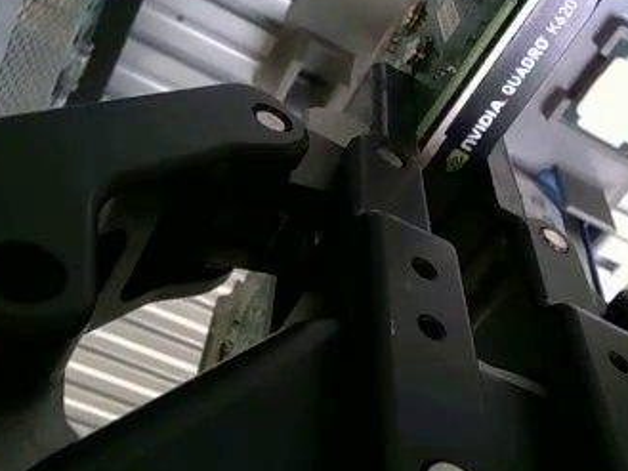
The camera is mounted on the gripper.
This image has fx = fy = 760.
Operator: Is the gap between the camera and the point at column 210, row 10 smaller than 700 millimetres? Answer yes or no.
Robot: yes
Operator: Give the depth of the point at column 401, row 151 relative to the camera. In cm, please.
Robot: Looking through the camera, the point at column 401, row 151 is about 12.2 centimetres away.
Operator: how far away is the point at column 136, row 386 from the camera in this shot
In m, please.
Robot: The point at column 136, row 386 has a depth from the camera of 0.569 metres.
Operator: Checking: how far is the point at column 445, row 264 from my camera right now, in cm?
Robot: From the lens, the point at column 445, row 264 is about 9.4 centimetres away.
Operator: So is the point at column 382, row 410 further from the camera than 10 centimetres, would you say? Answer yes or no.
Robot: no
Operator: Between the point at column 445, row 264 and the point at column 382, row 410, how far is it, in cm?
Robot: The point at column 382, row 410 and the point at column 445, row 264 sit about 2.9 centimetres from each other.
